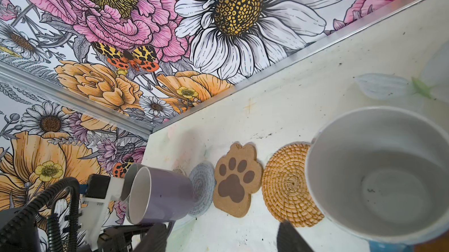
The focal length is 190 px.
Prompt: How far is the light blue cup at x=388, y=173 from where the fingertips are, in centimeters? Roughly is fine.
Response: Estimated at 19 centimeters.

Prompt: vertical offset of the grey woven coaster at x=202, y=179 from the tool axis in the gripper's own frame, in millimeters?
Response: The gripper should go 203 millimeters down.

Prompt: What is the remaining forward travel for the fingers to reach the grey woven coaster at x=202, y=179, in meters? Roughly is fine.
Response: Around 0.26 meters to go.

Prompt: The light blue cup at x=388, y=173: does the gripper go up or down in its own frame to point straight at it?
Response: Go down.

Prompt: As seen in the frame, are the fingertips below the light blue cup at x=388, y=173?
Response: Yes.

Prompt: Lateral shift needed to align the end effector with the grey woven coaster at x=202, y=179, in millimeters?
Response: 36 millimeters left.

